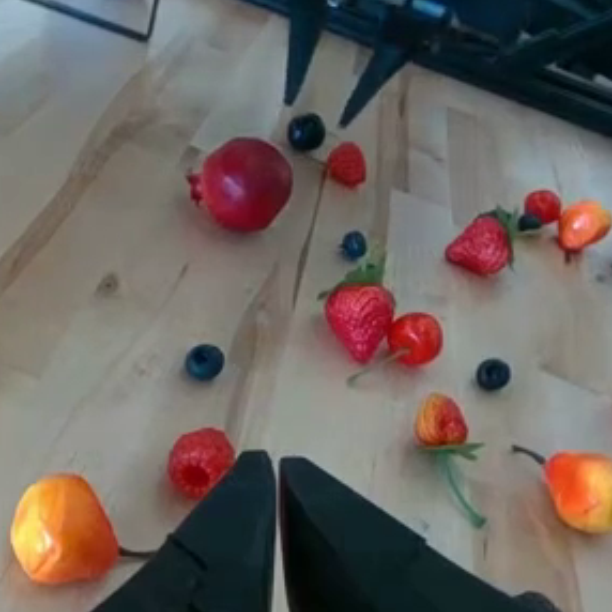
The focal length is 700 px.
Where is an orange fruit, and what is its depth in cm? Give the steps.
Pixel: (60, 527)
Endpoints: (25, 491), (99, 578)
Span in pixels = sqrt((99 - 25)^2 + (578 - 491)^2) = 114 px
Real span: about 3.5 cm
Distance = focal length * real span / span in pixels = 700 * 3.5 / 114 = 21.5 cm
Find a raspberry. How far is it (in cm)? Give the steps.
Pixel: (200, 461)
Endpoints: (172, 485), (225, 432)
Span in pixels = sqrt((225 - 172)^2 + (485 - 432)^2) = 75 px
Real span: about 2.7 cm
Distance = focal length * real span / span in pixels = 700 * 2.7 / 75 = 25.2 cm
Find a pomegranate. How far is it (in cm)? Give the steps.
Pixel: (245, 187)
Endpoints: (211, 217), (278, 150)
Span in pixels = sqrt((278 - 211)^2 + (217 - 150)^2) = 95 px
Real span: about 5.0 cm
Distance = focal length * real span / span in pixels = 700 * 5.0 / 95 = 36.8 cm
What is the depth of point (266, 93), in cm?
51.3
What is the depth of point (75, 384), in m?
0.282
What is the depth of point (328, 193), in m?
0.440
